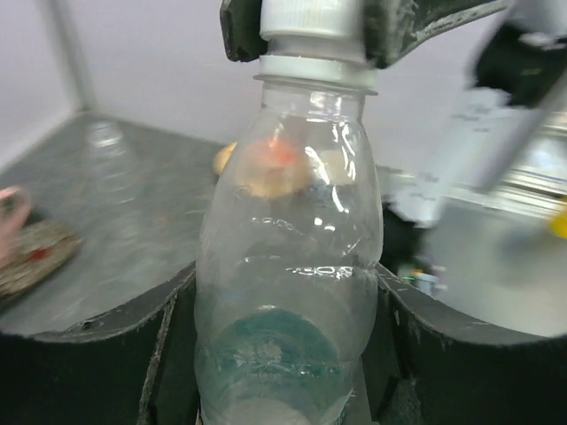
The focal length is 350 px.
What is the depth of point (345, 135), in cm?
8.6
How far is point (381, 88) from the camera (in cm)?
71.4
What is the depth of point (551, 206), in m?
0.806
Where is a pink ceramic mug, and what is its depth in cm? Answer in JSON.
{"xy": [14, 198], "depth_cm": 53.1}
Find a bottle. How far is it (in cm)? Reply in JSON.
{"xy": [290, 251], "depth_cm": 8.4}
